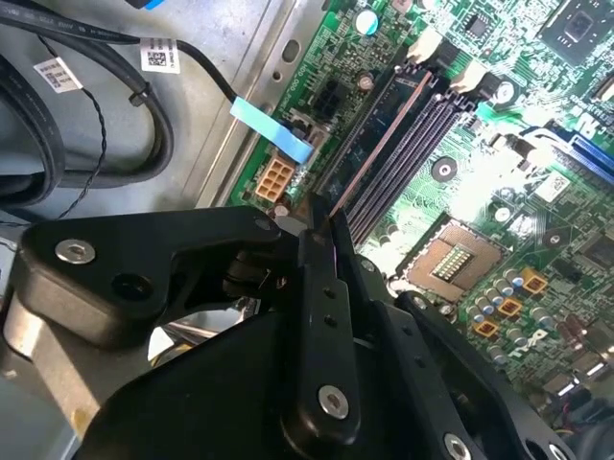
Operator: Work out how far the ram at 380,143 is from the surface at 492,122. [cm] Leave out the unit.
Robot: 5.2
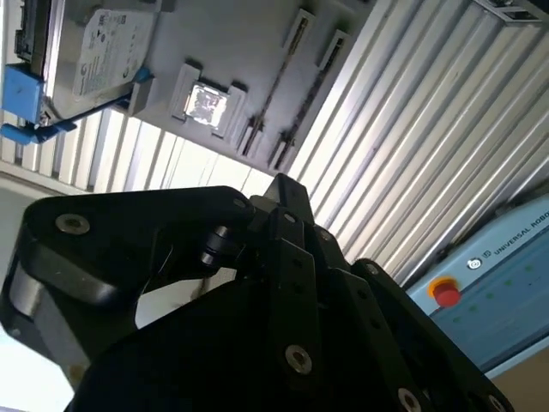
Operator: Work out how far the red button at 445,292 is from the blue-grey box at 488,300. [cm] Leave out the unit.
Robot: 7.9
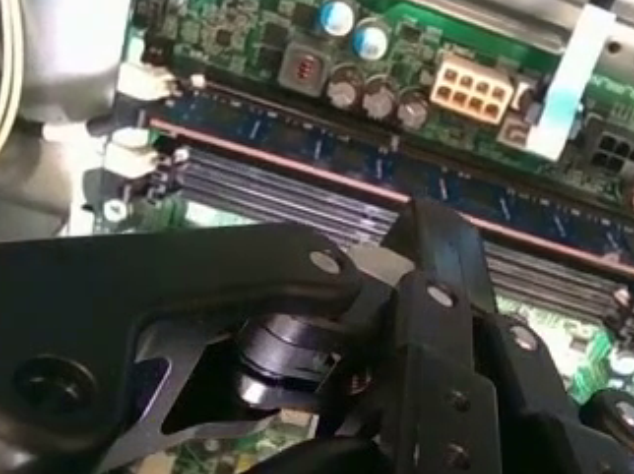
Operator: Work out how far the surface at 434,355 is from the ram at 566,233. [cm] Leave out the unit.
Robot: 9.9
